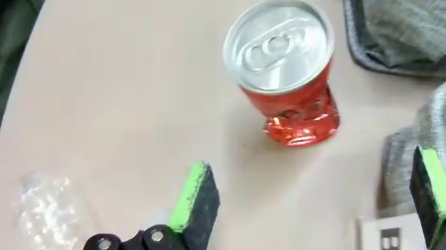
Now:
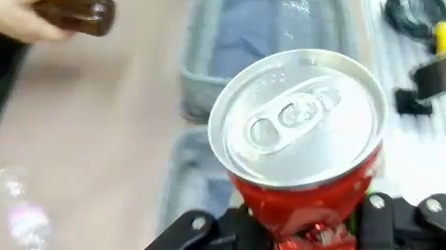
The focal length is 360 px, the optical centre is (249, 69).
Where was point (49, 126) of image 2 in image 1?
[108, 97]
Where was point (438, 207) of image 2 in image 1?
on the gripper
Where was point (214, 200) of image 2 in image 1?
out of view
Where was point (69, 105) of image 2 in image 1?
[143, 58]
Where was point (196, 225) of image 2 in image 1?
on the gripper
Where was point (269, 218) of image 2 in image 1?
on the gripper
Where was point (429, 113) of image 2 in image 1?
out of view
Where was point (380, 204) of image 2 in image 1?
on the gripper
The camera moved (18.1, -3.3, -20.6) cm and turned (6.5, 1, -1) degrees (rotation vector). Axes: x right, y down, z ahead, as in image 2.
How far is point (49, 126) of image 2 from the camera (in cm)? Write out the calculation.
Match in image 1: (108, 97)
Lens distortion: too large to triangulate
Depth ≈ 48.5 cm
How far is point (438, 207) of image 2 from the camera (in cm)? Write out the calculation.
Match in image 1: it moves with the camera, so can't triangulate
Depth ≈ 9.2 cm
